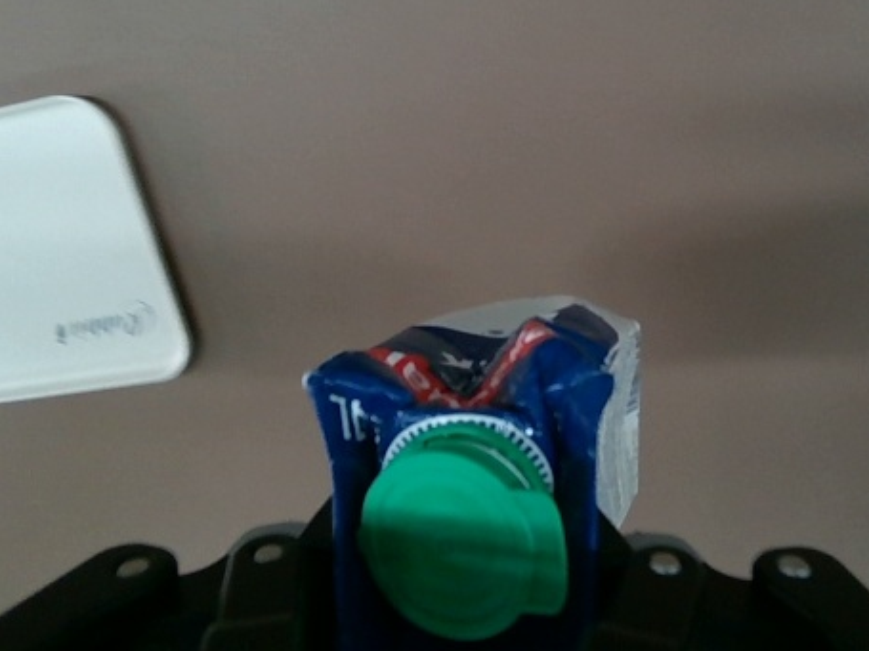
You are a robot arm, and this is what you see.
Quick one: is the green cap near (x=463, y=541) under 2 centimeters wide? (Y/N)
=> N
